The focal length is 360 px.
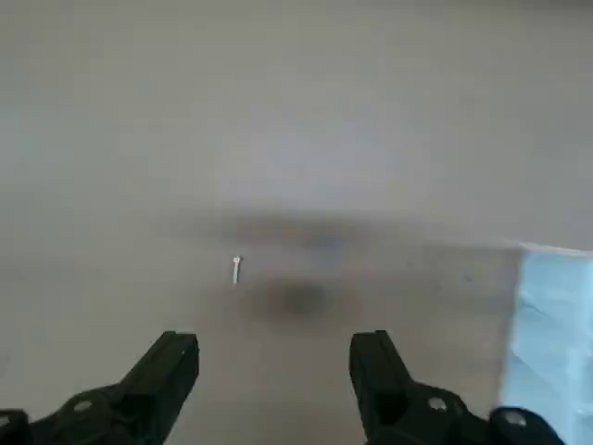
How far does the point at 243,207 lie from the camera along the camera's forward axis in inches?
14.19

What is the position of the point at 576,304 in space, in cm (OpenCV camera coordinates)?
(21.8, 6.1, 27.9)

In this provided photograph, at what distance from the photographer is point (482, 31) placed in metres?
0.345

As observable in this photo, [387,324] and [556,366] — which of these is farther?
[387,324]

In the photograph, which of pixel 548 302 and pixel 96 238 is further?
pixel 96 238

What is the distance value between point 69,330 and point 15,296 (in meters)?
0.065

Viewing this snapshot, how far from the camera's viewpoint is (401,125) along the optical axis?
353 mm

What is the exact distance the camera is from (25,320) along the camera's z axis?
371 mm

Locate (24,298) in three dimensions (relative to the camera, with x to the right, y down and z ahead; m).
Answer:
(-0.285, 0.075, 0.369)

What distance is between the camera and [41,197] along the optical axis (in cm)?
36.0

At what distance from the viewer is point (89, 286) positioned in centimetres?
36.8

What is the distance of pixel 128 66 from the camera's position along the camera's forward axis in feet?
1.145

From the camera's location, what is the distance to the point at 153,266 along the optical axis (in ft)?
1.200

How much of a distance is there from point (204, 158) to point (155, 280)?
0.135 m

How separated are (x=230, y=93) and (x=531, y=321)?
36.5 centimetres

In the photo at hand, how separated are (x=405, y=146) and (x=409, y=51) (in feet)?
0.302

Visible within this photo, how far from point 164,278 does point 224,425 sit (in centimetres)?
17.0

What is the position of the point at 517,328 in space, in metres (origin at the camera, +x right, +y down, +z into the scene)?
(0.221, 0.104, 0.360)

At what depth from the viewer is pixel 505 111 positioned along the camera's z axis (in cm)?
35.1

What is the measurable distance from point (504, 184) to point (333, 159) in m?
0.174
